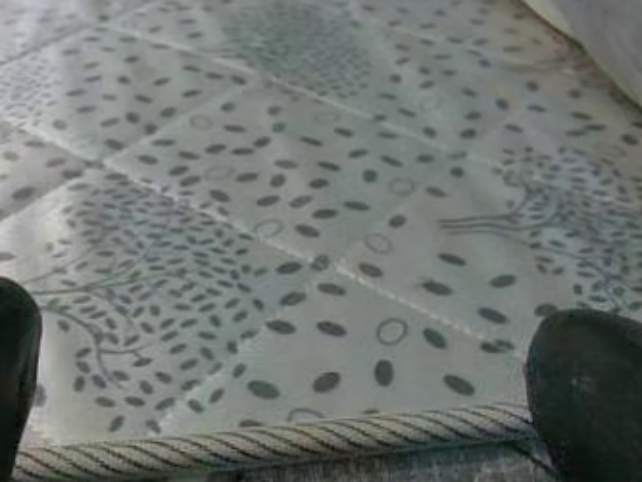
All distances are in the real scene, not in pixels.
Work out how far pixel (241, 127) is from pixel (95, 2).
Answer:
about 159 mm
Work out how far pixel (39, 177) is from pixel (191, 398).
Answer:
about 123 mm
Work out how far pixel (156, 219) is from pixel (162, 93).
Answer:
about 94 mm
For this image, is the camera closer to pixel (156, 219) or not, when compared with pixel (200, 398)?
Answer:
no
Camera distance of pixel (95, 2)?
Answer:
about 420 mm
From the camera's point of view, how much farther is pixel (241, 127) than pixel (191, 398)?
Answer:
about 115 mm
